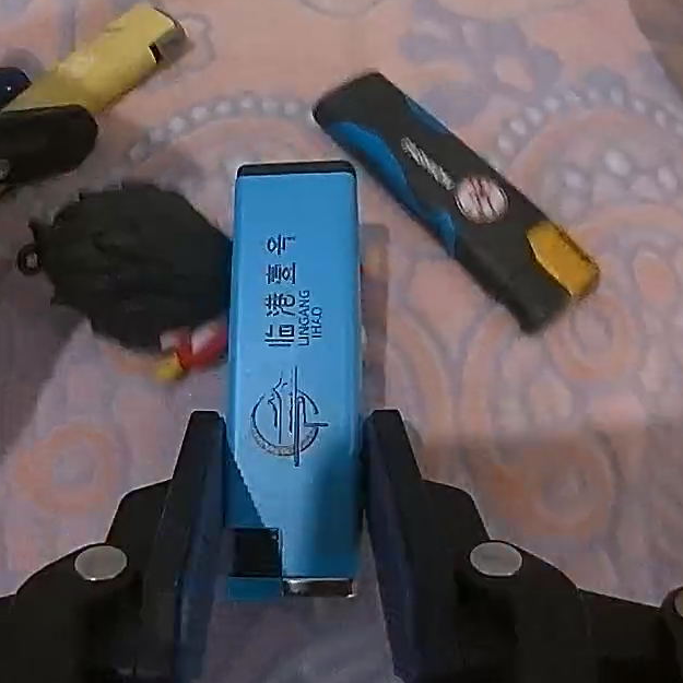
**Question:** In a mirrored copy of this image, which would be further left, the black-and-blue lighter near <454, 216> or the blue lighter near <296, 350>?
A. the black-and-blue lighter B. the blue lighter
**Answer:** A.

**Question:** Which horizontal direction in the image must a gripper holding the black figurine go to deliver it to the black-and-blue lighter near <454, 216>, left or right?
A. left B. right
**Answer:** B.

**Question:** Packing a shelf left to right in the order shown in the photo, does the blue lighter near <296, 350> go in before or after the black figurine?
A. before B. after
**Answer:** B.

